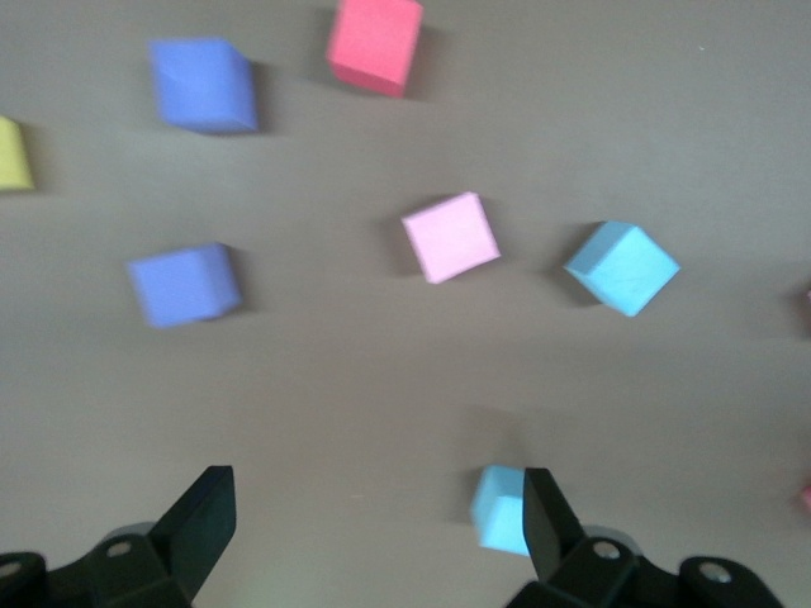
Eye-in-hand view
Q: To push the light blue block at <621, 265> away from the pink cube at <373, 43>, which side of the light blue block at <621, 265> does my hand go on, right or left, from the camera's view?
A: Left
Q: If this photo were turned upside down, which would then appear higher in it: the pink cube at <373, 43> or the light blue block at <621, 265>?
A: The light blue block
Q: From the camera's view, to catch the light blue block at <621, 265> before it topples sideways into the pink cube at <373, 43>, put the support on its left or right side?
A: Left
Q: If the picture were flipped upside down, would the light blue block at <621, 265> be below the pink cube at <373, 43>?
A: No
